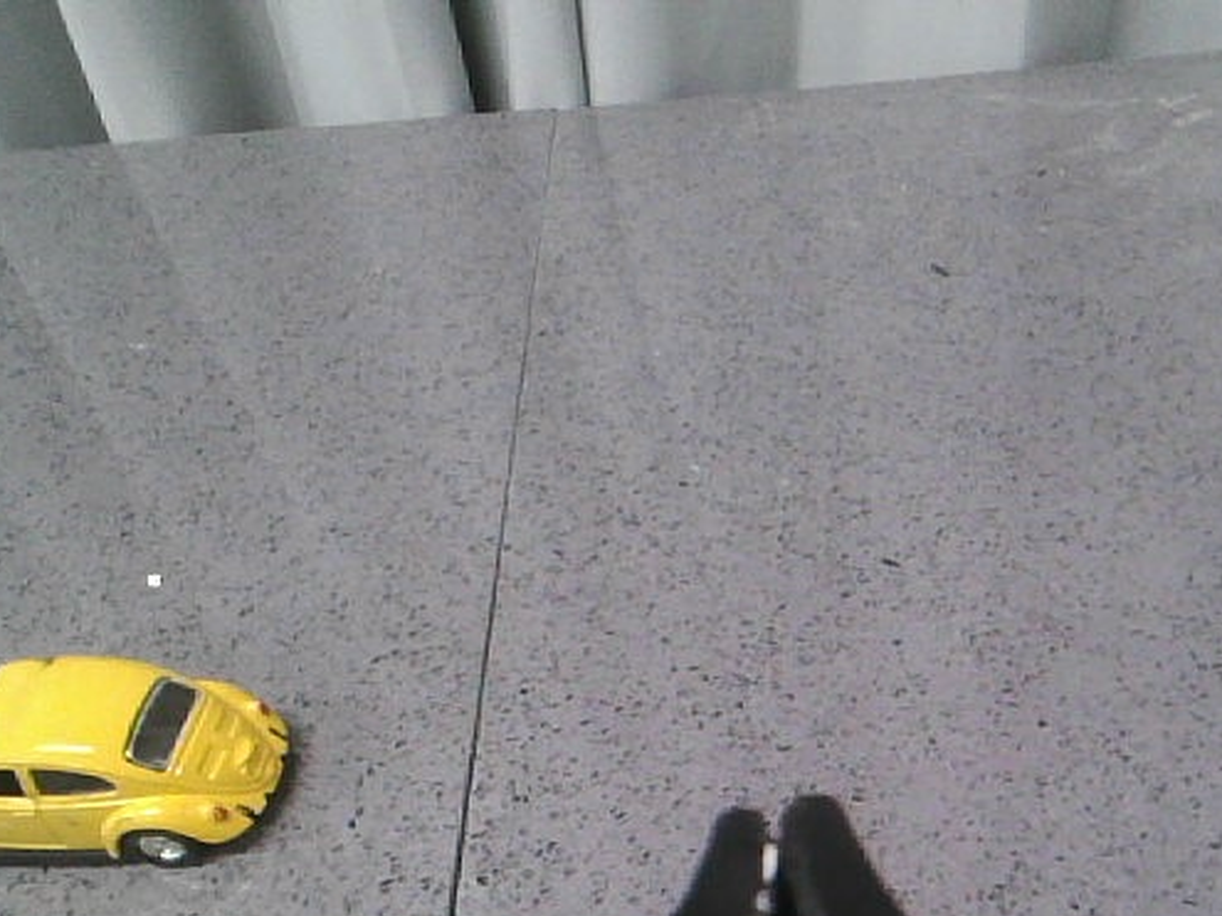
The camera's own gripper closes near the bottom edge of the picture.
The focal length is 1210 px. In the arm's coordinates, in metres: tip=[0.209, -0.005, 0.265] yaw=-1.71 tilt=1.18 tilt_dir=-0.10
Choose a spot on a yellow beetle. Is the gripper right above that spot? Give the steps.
Yellow beetle: pixel (132, 759)
Going straight down, the gripper lands: below the image
Offset right in the image: about -0.172 m
Offset up in the image: about 0.121 m
Image right, in the arm's axes = (cos(yaw), sin(yaw)) = (cos(-1.71), sin(-1.71)) = (-0.139, -0.990)
Image up, in the arm's axes = (-sin(yaw), cos(yaw)) = (0.990, -0.139)
Move = offset right * image right + offset up * image up = -0.172 * (-0.139, -0.990) + 0.121 * (0.990, -0.139) = (0.144, 0.153) m
Target = tip + move = (0.209, -0.005) + (0.144, 0.153) = (0.353, 0.148) m
Length of the move = sqrt(0.144^2 + 0.153^2) = 0.210 m
Lined up (within 0.02 m)? 0.210 >= 0.02, so no
